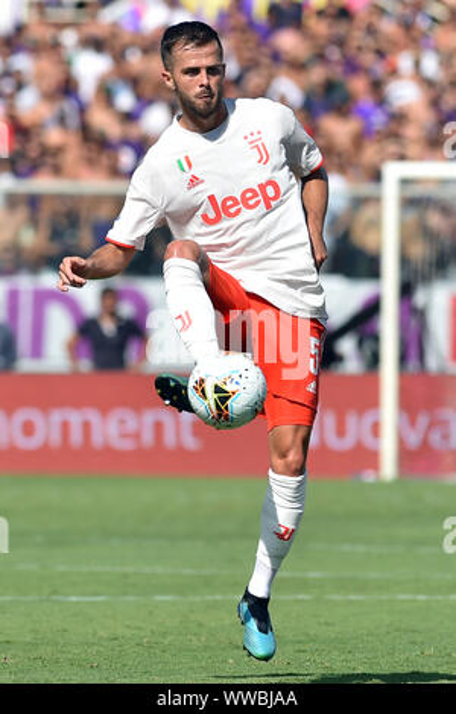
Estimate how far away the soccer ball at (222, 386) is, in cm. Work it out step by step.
Endpoints: (187, 391), (266, 391)
Physical size ≈ 30.4 cm
Size in the image = 266 − 187 = 79 px
Focal length ≈ 3320 px
Distance = focal length × physical size ÷ size in the image = 3320 × 30.4 ÷ 79 = 1277.6 cm
